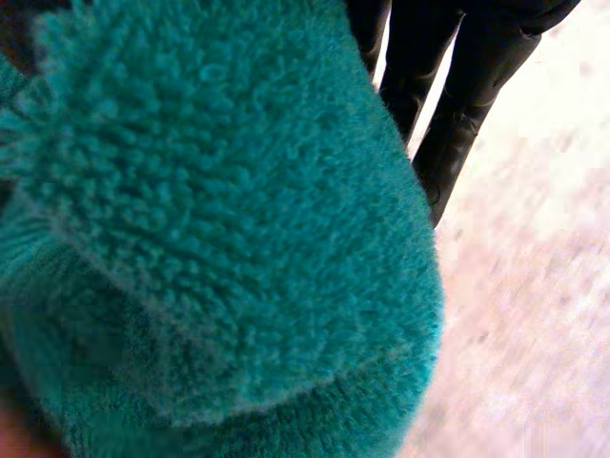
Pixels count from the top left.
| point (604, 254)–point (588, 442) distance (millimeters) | 226 |
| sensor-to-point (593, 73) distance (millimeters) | 565 |
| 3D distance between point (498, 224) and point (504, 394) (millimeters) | 213 |
